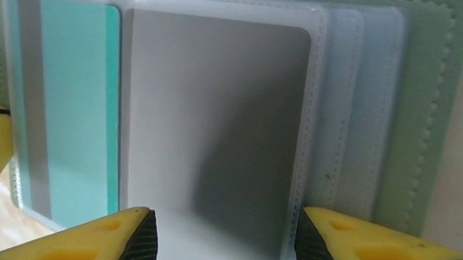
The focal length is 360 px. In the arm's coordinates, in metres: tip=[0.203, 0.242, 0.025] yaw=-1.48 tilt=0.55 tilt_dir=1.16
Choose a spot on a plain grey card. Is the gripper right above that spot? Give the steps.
Plain grey card: at (215, 121)
Spot straight below the gripper: (240, 209)
Gap right in the image ≈ -0.008 m
Gap up in the image ≈ 0.025 m
Image right, in the arm's axes = (cos(yaw), sin(yaw)) = (cos(-1.48), sin(-1.48)) = (0.091, -0.996)
Image up, in the arm's axes = (-sin(yaw), cos(yaw)) = (0.996, 0.091)
Move = gap right × image right + gap up × image up = -0.008 × (0.091, -0.996) + 0.025 × (0.996, 0.091) = (0.024, 0.010) m
Target = tip + move = (0.203, 0.242) + (0.024, 0.010) = (0.227, 0.252) m
Distance to move = √(0.024² + 0.010²) = 0.026 m
Lined up (within 0.02 m)? 0.026 ≥ 0.02, so no
